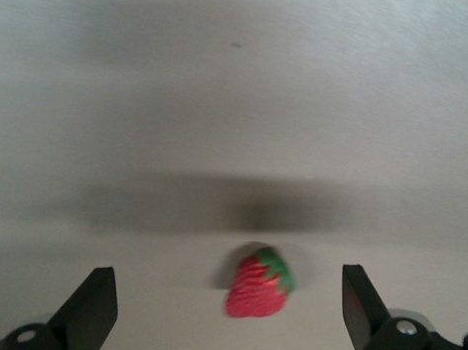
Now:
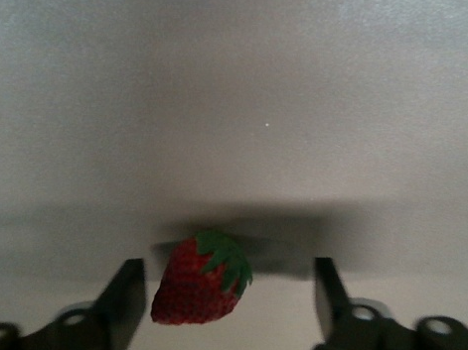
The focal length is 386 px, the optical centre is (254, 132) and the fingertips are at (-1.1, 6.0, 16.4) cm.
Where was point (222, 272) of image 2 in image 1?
[277, 279]
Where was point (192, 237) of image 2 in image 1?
[254, 254]
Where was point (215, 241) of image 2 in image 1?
[271, 257]
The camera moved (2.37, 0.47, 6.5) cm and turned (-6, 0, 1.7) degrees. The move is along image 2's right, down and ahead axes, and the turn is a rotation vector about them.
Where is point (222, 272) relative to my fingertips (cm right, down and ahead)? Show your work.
Match in image 1: (277, 279)
Lens distortion: small
With the camera's turn undone = (277, 279) rotated by (6, 0, -1.7) degrees = (280, 234)
Disparity in x = 280 - 222 = 58 px
Pixels from centre = 280 - 254 = 26 px
Depth = (focal length × move right - pixels from centre × move ahead) / disparity = (386 × 2.37 - 26 × 6.5) / 58 = (914.82 - 169) / 58 = 745.82 / 58 = 12.9 cm
Right of the camera = (x - centre x) × depth / focal length = (222 - 254) × 12.9 / 386 = -1.1 cm
Down from the camera = (y - centre y) × depth / focal length = (272 - 132) × 12.9 / 386 = 4.7 cm
From the fingertips = (right, down, depth) - fingertips = (-1.1, 4.7, 12.9) - (-1.1, 6.0, 16.4) = (0.0, -1.3, -3.5) cm
Between the fingers? maybe
